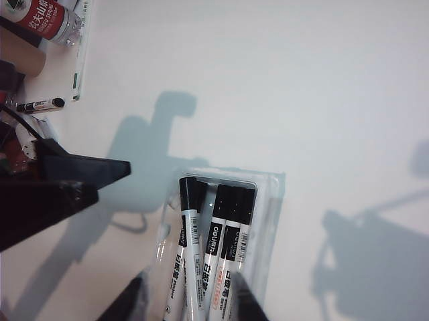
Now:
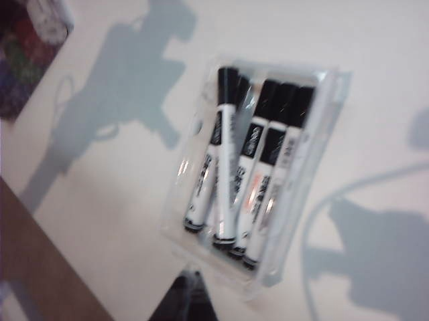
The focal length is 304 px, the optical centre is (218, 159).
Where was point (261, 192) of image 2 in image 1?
[226, 287]
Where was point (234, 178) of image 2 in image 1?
[201, 277]
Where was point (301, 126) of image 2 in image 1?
[250, 224]
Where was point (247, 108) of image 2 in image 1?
[207, 207]
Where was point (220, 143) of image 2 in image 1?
[186, 245]
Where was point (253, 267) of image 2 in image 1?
out of view
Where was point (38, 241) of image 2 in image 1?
out of view
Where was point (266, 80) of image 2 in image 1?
[220, 183]
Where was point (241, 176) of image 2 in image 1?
[208, 272]
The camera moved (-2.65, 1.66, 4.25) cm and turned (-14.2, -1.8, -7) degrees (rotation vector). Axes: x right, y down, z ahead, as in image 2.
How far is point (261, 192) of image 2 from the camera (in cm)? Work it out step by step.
Same point in image 1: (226, 287)
Lens distortion: small
Without the rotation = (226, 287) rotated by (14.2, 1.8, 7) degrees = (225, 206)
Shift in x = 225 − 261 = -36 px
Pixels from centre = 225 − 218 = 7 px
Depth = (focal length × move right − pixels from centre × move ahead) / shift = (304 × (-2.65) − 7 × 4.25) / (-36) = (-805.6 − 29.75) / (-36) = -835.35 / (-36) = 23.2 cm
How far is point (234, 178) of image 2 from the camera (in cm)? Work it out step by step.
Same point in image 1: (201, 277)
Lens distortion: small
Without the rotation = (201, 277) rotated by (14.2, 1.8, 7) degrees = (202, 194)
Shift in x = 202 − 234 = -32 px
Pixels from centre = 202 − 218 = -16 px
Depth = (focal length × move right − pixels from centre × move ahead) / shift = (304 × (-2.65) − (-16) × 4.25) / (-32) = (-805.6 − (-68)) / (-32) = -737.6 / (-32) = 23.1 cm
